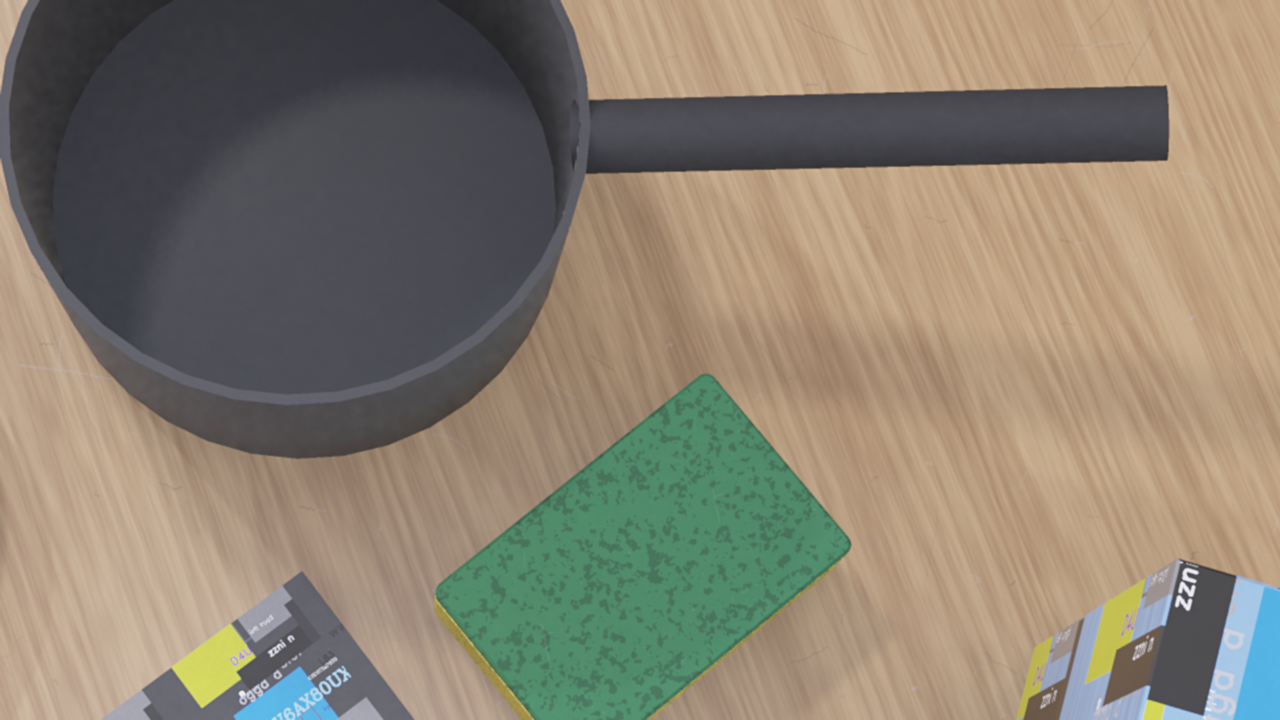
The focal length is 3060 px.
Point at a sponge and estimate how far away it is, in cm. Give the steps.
Location: (642, 567)
Edges: (498, 689), (782, 458)
Size in pixels = √((782 - 498)² + (689 - 458)²) = 366 px
True size ≈ 11.1 cm
Depth = focal length · true size / size in pixels = 3060 · 11.1 / 366 = 92.8 cm
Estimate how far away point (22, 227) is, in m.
0.868
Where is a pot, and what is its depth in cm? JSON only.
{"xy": [392, 189], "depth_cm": 97.3}
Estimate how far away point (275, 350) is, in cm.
95.9
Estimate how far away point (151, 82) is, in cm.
97.5
